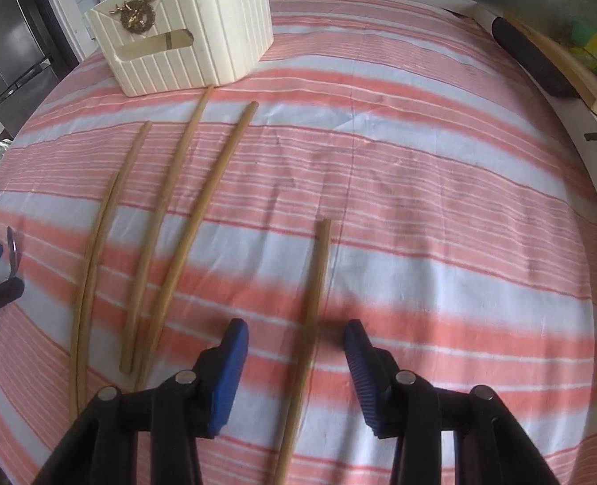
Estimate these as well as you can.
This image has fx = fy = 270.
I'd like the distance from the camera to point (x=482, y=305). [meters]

0.121 meters

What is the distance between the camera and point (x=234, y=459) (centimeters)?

9.6 centimeters

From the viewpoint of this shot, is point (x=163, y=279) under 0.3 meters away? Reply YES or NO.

YES

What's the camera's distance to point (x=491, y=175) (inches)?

6.2 inches

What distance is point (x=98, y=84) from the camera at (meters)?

0.262 meters

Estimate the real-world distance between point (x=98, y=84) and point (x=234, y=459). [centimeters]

45.1 centimeters

